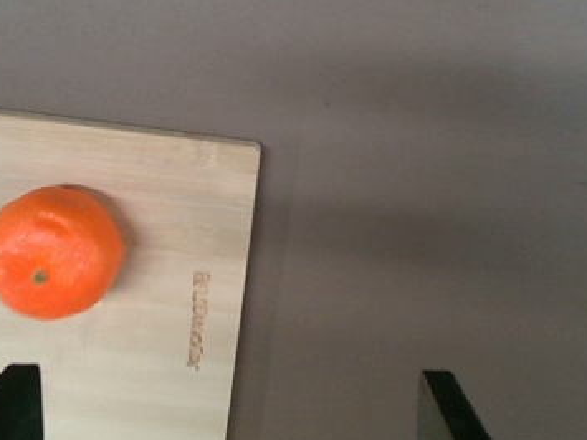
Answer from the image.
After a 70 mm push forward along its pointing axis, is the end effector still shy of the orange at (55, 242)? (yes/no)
yes
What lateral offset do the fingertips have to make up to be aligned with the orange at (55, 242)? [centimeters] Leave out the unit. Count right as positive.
-10.6
